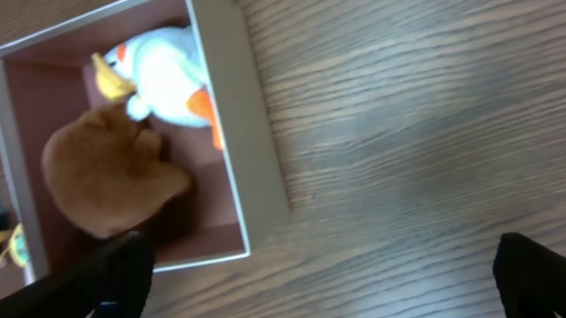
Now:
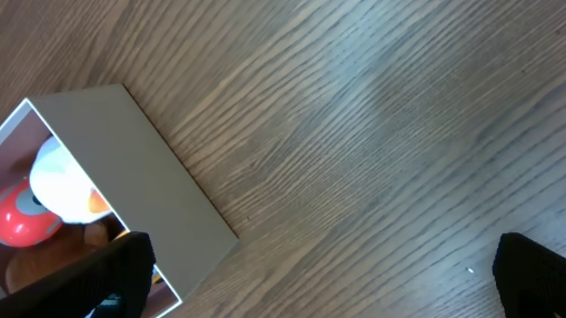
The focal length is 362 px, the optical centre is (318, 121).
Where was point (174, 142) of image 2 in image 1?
[269, 89]
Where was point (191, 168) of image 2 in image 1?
[276, 122]
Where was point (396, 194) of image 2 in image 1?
[484, 229]
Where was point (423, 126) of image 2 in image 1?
[542, 173]
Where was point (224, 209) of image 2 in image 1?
[290, 177]
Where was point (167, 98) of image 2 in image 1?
[285, 43]
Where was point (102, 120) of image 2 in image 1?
[227, 35]
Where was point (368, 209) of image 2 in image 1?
[447, 233]
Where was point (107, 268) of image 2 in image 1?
on the gripper
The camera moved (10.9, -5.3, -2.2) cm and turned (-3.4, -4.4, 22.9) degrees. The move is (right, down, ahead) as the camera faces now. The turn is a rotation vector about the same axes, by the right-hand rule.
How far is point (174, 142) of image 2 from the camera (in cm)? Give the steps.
Same point in image 1: (269, 89)
Lens distortion: small
Without the rotation = (269, 89) rotated by (3.4, 4.4, -22.9) degrees = (283, 84)
Shift in x = 283 - 174 = 109 px
Pixels from centre = 283 - 318 = -35 px
Depth = (focal length * move right - pixels from centre * move ahead) / shift = (362 * 10.9 - (-35) * (-2.2)) / 109 = (3945.8 - 77) / 109 = 3868.8 / 109 = 35.5 cm
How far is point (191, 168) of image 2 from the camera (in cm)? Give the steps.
Same point in image 1: (276, 122)
Lens distortion: small
Without the rotation = (276, 122) rotated by (3.4, 4.4, -22.9) degrees = (303, 112)
Shift in x = 303 - 191 = 112 px
Pixels from centre = 303 - 318 = -15 px
Depth = (focal length * move right - pixels from centre * move ahead) / shift = (362 * 10.9 - (-15) * (-2.2)) / 112 = (3945.8 - 33) / 112 = 3912.8 / 112 = 34.9 cm
